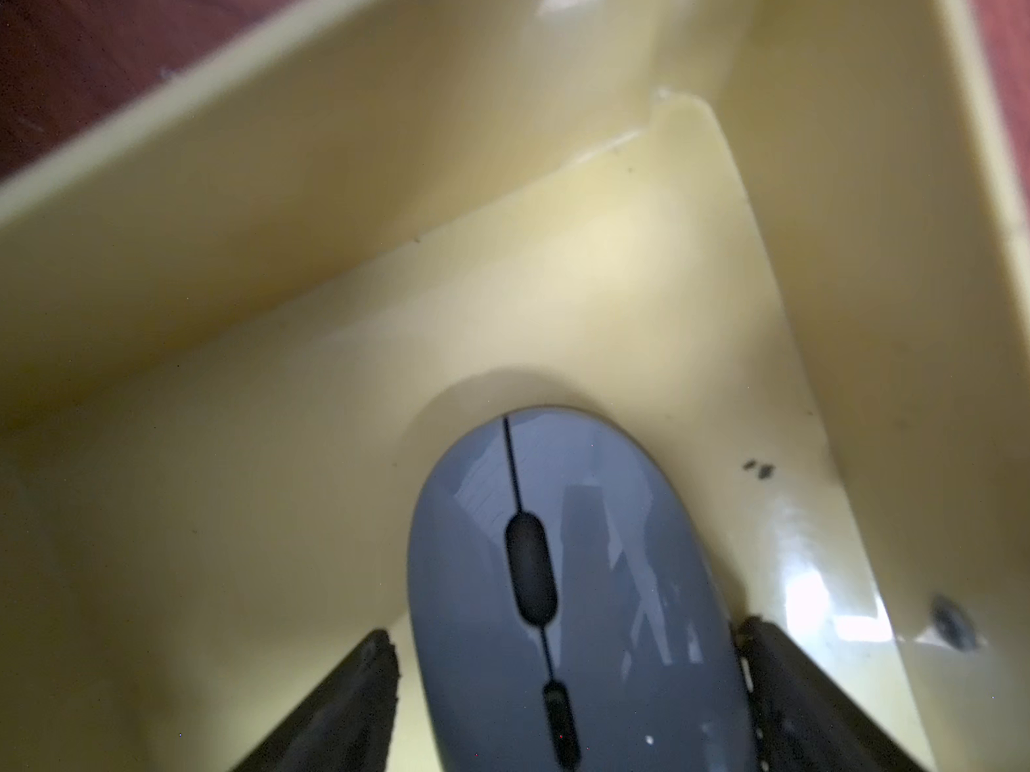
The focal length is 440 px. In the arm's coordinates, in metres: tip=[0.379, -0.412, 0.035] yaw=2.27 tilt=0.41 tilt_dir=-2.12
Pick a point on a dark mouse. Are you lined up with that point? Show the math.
Dark mouse: pixel (579, 664)
Where the gripper would land: (576, 639)
Offset right in the picture ≈ 0.002 m
Offset up in the picture ≈ 0.004 m
Picture right, in the arm's axes = (cos(yaw), sin(yaw)) = (cos(2.27), sin(2.27)) = (-0.644, 0.765)
Picture up, in the arm's axes = (-sin(yaw), cos(yaw)) = (-0.765, -0.644)
Move = offset right × picture right + offset up × picture up = 0.002 × (-0.644, 0.765) + 0.004 × (-0.765, -0.644) = (-0.004, -0.001) m
Target = tip + move = (0.379, -0.412) + (-0.004, -0.001) = (0.375, -0.413) m
Distance to move = √((-0.004)² + (-0.001)²) = 0.004 m
Lined up (within 0.02 m)? 0.004 < 0.02, so yes
